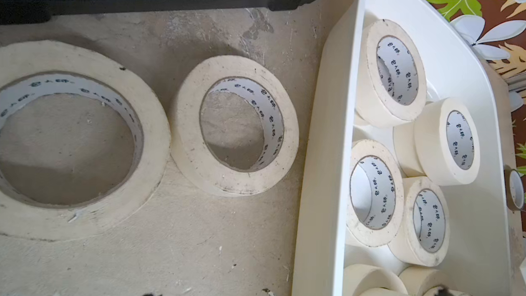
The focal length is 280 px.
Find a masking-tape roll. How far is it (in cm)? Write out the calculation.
Position in the image: (23, 71)
Endpoints: (20, 236), (72, 46)
Size in pixels = sqrt((72 - 20)**2 + (236 - 46)**2) = 197 px
Actual size ~ 11.1 cm
Depth = focal length * actual size / size in pixels = 280 * 11.1 / 197 = 15.8 cm
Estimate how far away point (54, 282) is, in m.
0.185
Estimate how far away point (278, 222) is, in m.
0.290
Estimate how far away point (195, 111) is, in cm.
22.1
